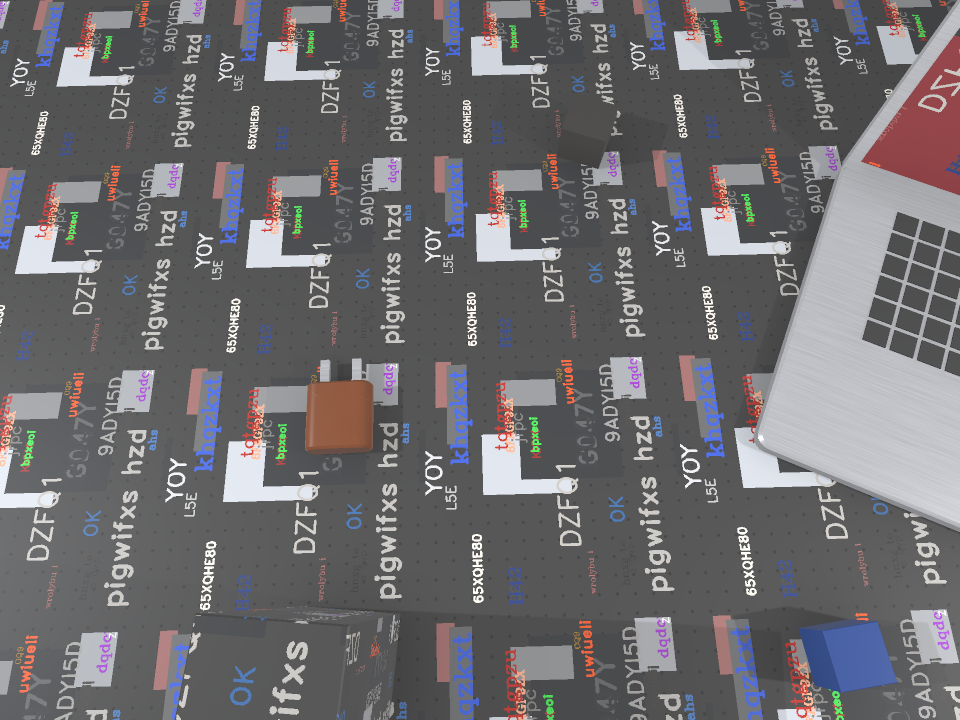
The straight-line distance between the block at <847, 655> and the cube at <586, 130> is 15.1 inches.
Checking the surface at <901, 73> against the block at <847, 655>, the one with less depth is the block at <847, 655>.
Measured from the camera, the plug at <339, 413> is 17.7 inches away.
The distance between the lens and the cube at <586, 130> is 19.9 inches.
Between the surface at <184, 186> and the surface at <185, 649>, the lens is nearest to the surface at <185, 649>.
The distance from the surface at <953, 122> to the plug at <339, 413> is 18.2 inches.
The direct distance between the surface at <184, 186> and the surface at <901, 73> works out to 23.3 inches.
